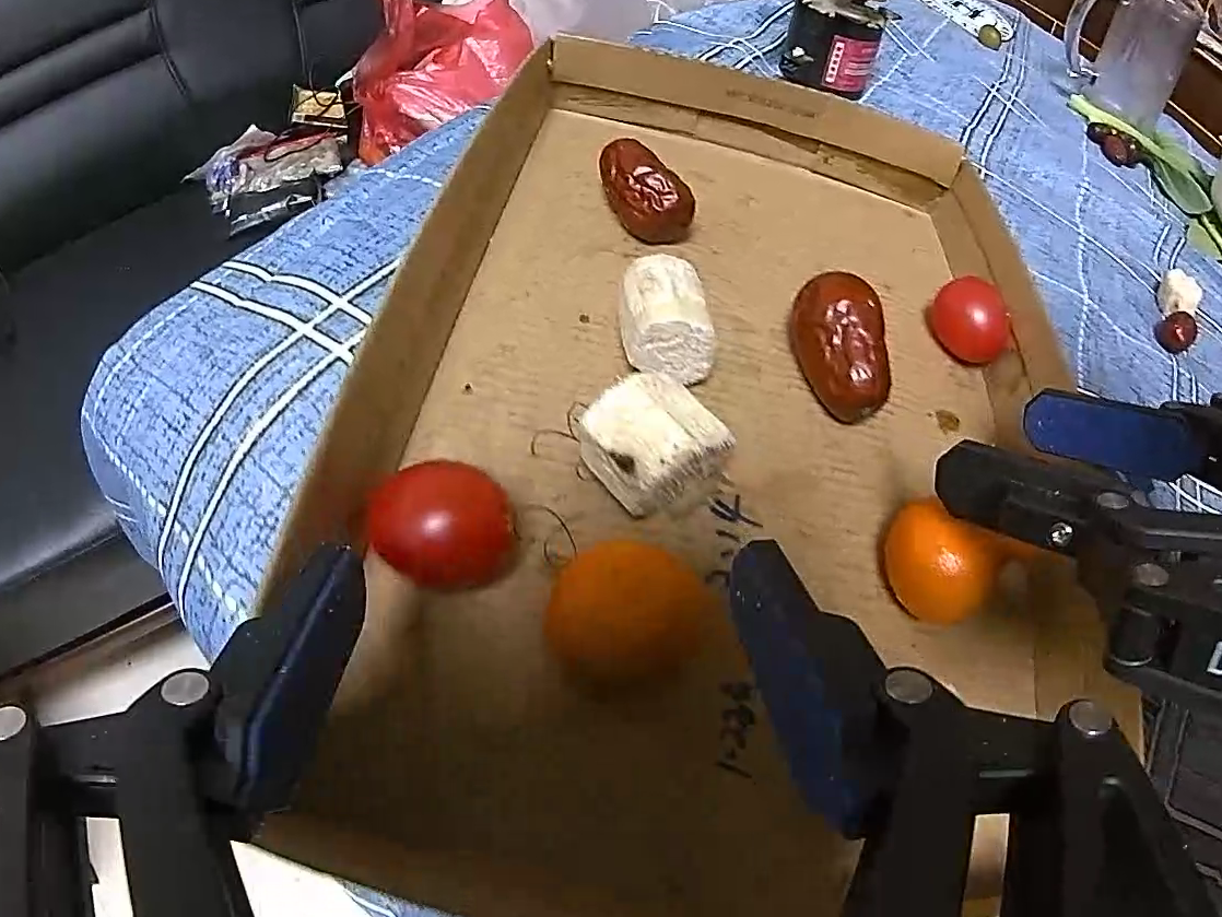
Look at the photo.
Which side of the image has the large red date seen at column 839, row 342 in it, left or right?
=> right
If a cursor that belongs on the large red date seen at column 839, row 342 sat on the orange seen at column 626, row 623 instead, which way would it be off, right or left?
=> left
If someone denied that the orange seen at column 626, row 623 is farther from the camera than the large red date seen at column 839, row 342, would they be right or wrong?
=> right
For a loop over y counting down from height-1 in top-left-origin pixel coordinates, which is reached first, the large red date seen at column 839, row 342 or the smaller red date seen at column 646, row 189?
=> the large red date
